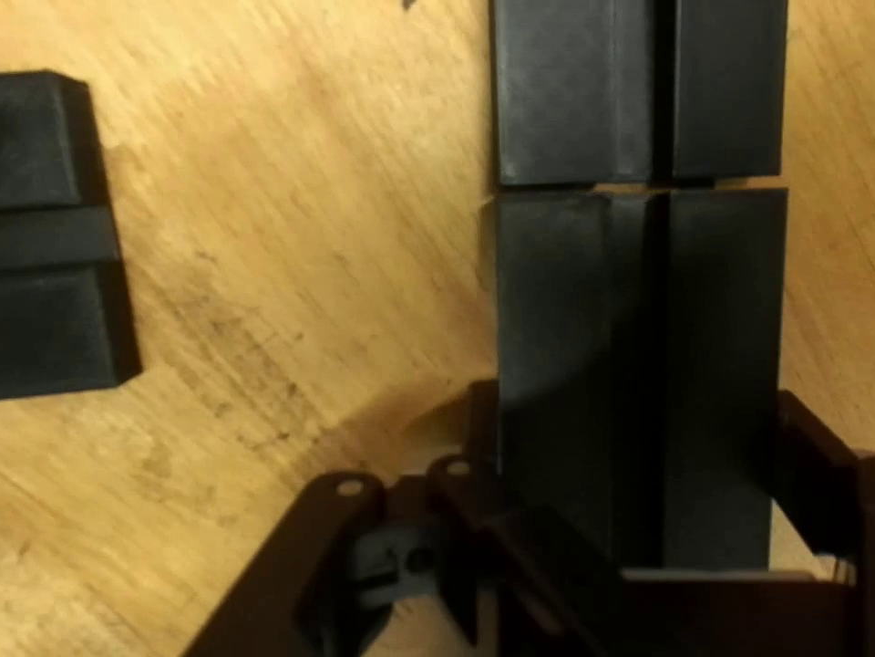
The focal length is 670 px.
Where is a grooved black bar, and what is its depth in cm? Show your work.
Pixel: (726, 231)
Opposite edges: (668, 378), (776, 380)
Span in pixels = √((776 − 668)² + (380 − 378)²) = 108 px
True span ≈ 2.5 cm
Depth = focal length × true span / span in pixels = 670 × 2.5 / 108 = 15.5 cm
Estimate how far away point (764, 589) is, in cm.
9.4
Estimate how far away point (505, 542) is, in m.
0.093
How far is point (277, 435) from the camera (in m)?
0.160
